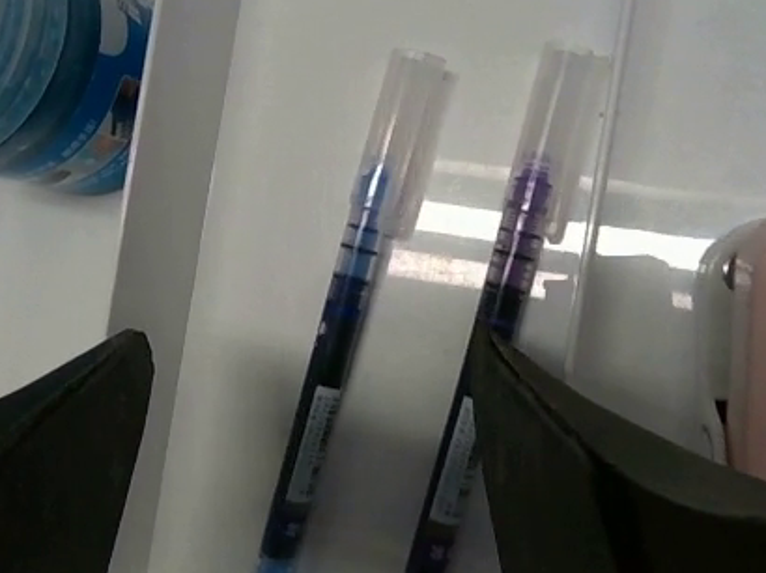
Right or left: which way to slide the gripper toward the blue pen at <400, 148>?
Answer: right
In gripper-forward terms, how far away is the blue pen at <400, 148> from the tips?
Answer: 5.8 centimeters
